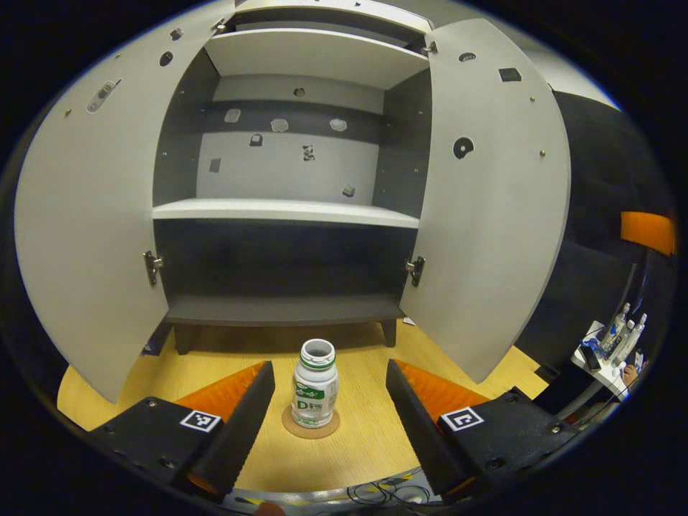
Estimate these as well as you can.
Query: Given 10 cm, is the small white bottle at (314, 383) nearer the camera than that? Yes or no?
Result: No
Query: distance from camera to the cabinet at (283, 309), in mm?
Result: 419 mm
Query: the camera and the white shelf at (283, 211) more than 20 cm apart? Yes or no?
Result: Yes
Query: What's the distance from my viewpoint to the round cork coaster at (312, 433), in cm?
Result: 25 cm
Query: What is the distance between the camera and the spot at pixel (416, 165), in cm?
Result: 42 cm
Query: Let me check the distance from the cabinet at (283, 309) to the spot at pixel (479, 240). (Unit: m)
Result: 0.36 m
